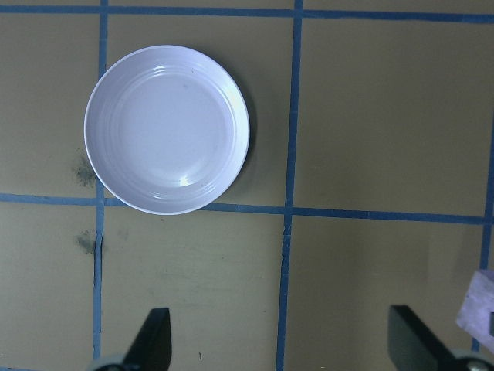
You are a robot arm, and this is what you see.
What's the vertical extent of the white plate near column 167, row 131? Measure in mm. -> 23 millimetres
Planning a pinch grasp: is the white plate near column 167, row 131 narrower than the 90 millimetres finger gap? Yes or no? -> no
